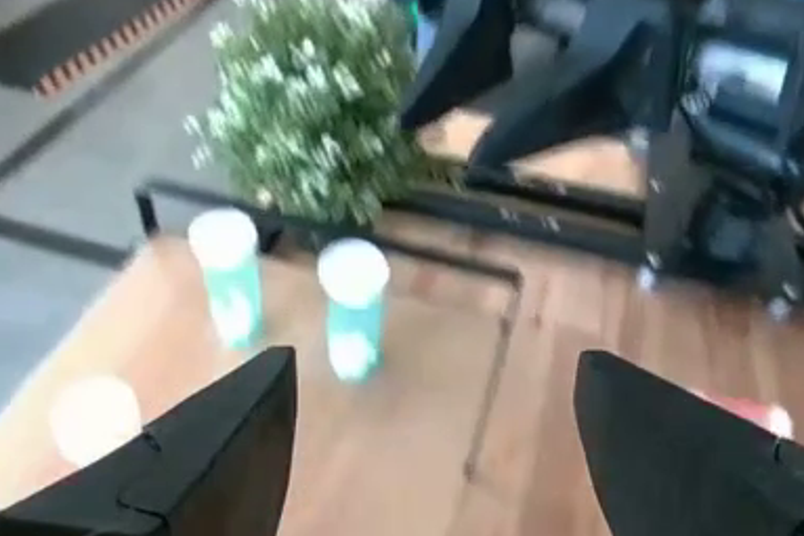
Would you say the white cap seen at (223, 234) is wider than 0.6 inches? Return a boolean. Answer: true
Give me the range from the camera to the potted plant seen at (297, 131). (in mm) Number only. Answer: 431
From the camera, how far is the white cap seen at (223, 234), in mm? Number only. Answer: 290
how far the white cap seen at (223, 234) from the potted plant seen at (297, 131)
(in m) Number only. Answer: 0.158
